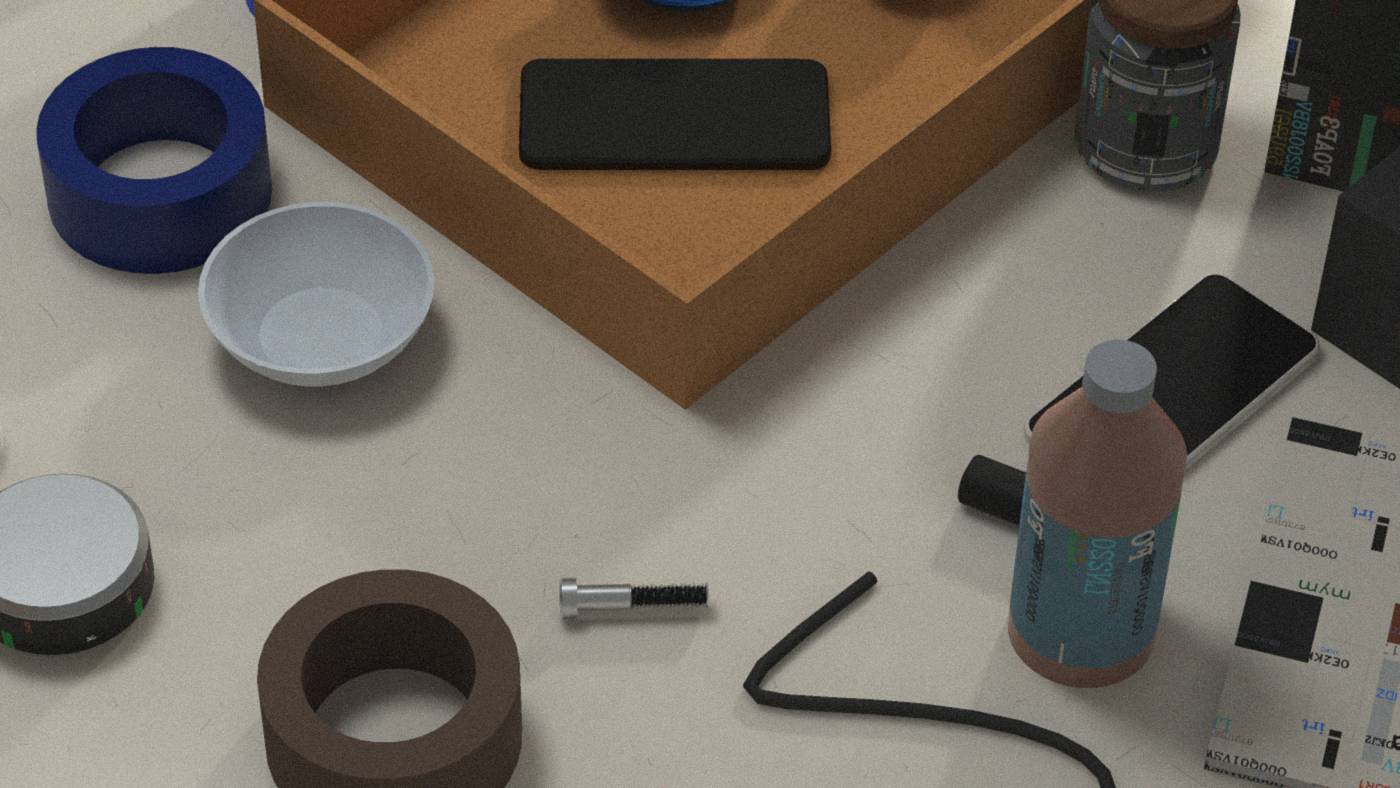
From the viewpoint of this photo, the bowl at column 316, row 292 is 180 centimetres away.
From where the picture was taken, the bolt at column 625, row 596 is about 166 centimetres away.
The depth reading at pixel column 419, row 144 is 179 centimetres.
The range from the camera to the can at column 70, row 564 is 164 centimetres.
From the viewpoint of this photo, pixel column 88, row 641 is 164 centimetres away.
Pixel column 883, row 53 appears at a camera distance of 192 centimetres.
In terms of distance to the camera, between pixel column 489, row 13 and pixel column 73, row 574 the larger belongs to pixel column 489, row 13.
